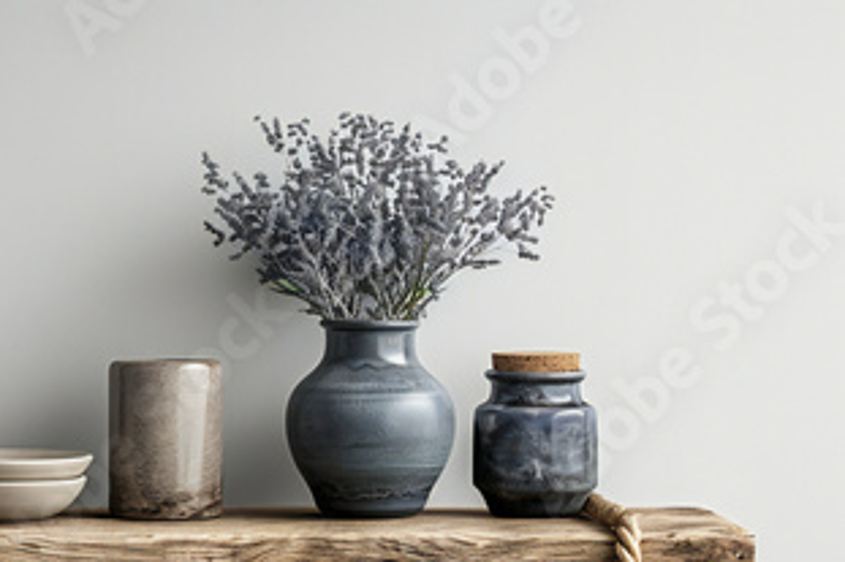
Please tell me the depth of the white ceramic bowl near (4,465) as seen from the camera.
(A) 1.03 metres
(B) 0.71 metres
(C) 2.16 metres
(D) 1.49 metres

(D) 1.49 metres

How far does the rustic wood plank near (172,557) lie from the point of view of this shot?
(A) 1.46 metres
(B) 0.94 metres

(A) 1.46 metres

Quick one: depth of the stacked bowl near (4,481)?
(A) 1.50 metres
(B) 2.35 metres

(A) 1.50 metres

